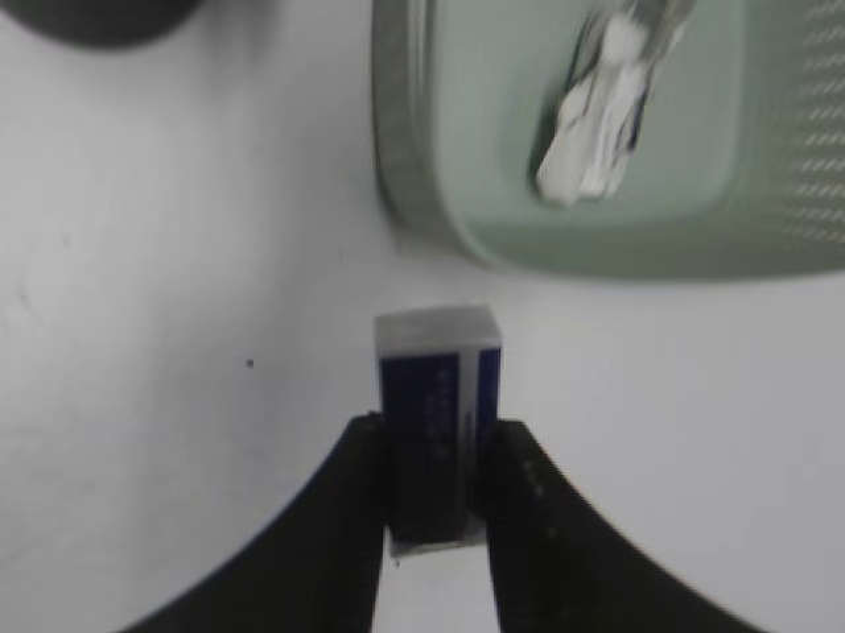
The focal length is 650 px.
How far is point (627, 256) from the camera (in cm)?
26.3
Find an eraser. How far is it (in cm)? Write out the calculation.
Pixel: (436, 397)
Edge pixels: (389, 434), (491, 427)
Size in the image = sqrt((491 - 389)^2 + (434 - 427)^2) = 102 px
Real size ≈ 1.7 cm
Depth = focal length * real size / size in the image = 650 * 1.7 / 102 = 10.8 cm
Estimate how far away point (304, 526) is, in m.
0.081
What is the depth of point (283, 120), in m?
0.236
